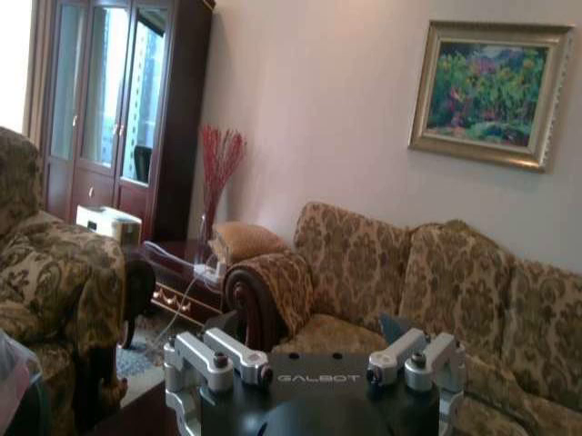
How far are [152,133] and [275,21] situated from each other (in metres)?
1.223

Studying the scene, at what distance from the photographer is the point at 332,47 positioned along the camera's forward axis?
2244mm

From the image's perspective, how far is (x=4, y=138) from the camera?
4.106ft

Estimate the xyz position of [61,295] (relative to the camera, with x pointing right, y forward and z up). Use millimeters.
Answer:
(-824, 1029, -202)

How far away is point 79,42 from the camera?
259.6 centimetres

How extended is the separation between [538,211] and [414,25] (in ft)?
3.989

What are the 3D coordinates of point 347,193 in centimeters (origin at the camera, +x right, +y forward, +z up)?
(40.9, 222.6, 15.0)

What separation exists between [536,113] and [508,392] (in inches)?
52.42

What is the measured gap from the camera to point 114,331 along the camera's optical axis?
1103 millimetres

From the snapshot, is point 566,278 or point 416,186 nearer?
point 566,278

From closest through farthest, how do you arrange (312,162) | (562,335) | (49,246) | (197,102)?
(49,246) → (562,335) → (312,162) → (197,102)

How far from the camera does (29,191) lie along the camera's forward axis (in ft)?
4.347

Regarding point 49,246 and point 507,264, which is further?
point 507,264

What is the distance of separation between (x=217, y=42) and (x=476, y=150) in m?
2.154

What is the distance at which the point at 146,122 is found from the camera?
242.2 cm

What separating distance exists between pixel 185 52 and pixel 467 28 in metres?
2.068

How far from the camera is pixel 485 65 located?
1.889 m

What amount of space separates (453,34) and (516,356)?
153.0 cm

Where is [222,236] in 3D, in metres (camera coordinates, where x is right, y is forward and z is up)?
(-0.492, 2.017, -0.085)

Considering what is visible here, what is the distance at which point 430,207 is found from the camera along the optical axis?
202.9cm

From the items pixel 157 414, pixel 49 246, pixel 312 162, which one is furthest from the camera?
pixel 312 162

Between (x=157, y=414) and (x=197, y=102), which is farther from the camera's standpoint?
(x=197, y=102)

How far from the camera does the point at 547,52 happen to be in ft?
5.812
